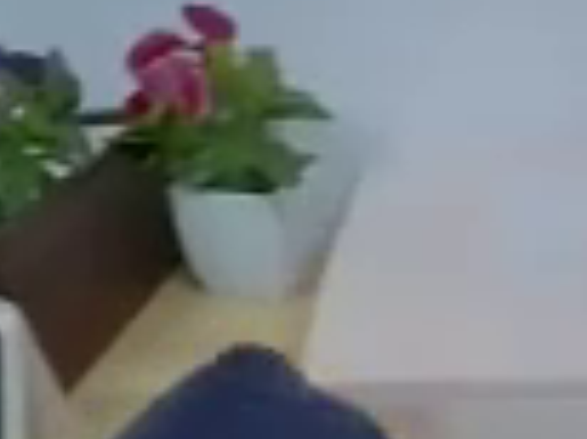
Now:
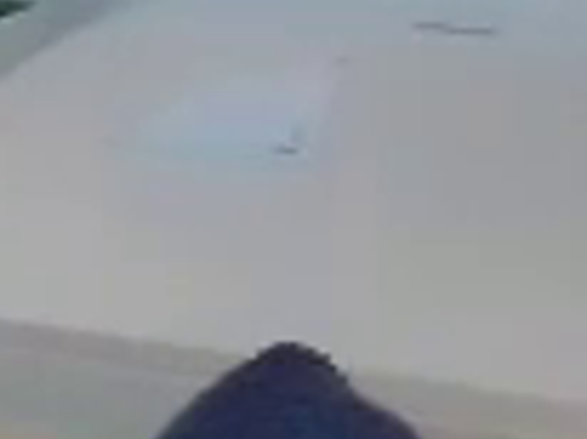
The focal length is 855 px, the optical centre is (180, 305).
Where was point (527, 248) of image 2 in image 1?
out of view
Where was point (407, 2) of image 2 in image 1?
out of view
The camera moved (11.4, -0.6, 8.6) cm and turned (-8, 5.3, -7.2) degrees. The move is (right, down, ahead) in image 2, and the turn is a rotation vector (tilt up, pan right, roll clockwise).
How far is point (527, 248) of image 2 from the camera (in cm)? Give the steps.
Same point in image 1: out of view, so can't triangulate
Depth ≈ 20.1 cm
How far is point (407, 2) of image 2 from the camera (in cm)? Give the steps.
Same point in image 1: out of view, so can't triangulate
Depth ≈ 35.9 cm
